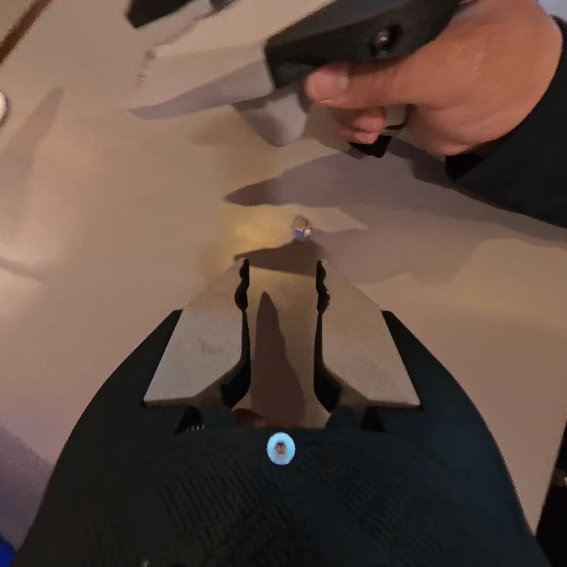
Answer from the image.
Measure how far point column 240, row 279 and point column 213, row 196 are from each other. (in inches) Use a full sentence. distance from point column 240, row 279 to point column 213, row 196 is roughly 5.0 inches
Is point column 296, row 347 located more distant from the camera compared to point column 240, row 279? yep
Find the depth of point column 311, row 130. (in inches) Use a full sentence. Point column 311, row 130 has a depth from the camera of 8.3 inches.
Which would the camera see as farther away: point column 213, row 196 or point column 131, row 106? Use a full sentence. Of the two, point column 213, row 196 and point column 131, row 106, the farther is point column 213, row 196.
How far is point column 144, row 565 from where the picture was taken? (in inches) Use a full sentence. The camera is separated from point column 144, row 565 by 1.4 inches.
